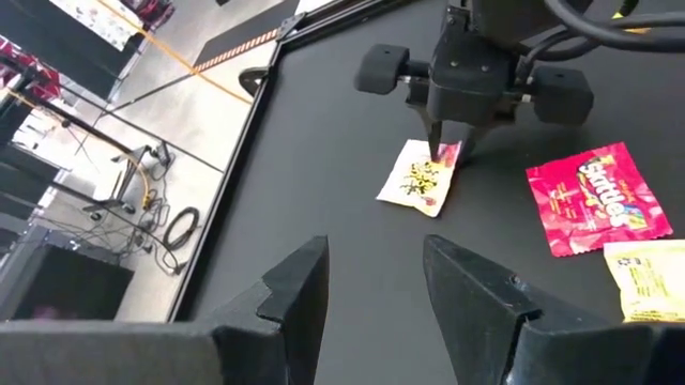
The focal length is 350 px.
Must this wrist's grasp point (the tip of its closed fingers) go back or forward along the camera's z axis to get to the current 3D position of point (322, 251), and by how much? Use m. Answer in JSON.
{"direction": "back", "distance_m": 0.018}

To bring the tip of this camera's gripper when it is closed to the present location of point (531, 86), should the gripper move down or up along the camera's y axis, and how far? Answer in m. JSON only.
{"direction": "up", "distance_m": 0.104}

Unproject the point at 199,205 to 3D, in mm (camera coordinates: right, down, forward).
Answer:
(-935, 64, 2223)

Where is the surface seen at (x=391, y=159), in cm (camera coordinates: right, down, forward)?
(5.3, -4.2, 40.2)

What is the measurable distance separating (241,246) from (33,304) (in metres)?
2.062

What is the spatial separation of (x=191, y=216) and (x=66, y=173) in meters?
1.517

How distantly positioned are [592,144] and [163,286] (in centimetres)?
219.7

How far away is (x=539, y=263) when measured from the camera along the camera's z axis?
268 millimetres

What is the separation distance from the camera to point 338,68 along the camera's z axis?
554 mm

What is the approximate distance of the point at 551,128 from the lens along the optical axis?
1.037 ft

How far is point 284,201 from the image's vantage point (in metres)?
0.468

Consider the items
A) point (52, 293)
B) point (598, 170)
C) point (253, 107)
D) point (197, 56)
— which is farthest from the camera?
point (197, 56)

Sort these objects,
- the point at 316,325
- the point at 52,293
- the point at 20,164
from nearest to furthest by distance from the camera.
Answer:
the point at 316,325
the point at 52,293
the point at 20,164

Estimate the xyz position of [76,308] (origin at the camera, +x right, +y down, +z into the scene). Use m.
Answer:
(-1.528, 0.641, 1.951)

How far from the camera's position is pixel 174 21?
16.954ft

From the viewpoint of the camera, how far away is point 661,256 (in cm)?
22.5

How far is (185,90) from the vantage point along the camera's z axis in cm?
345.4

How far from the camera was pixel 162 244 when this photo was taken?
7.176 feet

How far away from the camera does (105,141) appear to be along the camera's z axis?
9.484 ft

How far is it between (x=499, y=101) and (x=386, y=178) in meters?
0.179

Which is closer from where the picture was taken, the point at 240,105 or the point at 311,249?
the point at 311,249

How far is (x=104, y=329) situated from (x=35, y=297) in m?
2.449

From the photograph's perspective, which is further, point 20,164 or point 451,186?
point 20,164

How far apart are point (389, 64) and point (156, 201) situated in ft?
8.841

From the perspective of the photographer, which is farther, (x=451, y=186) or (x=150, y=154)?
(x=150, y=154)

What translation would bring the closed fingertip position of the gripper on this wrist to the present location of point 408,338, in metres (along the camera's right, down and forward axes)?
(0.044, 0.103, 0.185)

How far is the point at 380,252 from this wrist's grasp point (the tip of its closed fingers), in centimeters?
24.5
